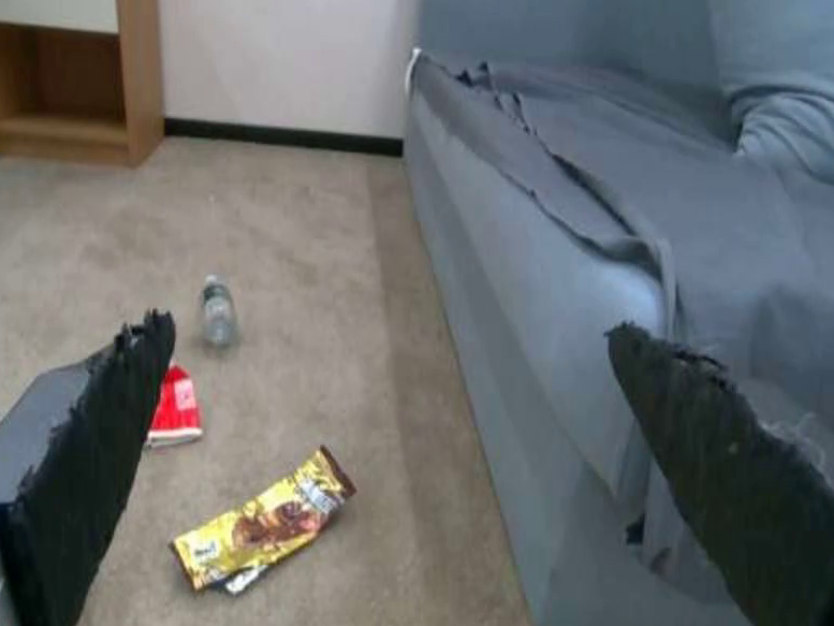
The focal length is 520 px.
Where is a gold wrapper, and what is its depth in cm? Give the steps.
Position in the image: (250, 538)
Edge pixels: (188, 577), (347, 477)
Size in the image = sqrt((347 - 188)^2 + (577 - 477)^2) = 188 px
Physical size ≈ 19.7 cm
Distance = focal length * physical size / size in the image = 520 * 19.7 / 188 = 54.5 cm
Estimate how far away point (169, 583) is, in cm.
53.7
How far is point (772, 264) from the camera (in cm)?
35.0
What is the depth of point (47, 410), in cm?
7.8
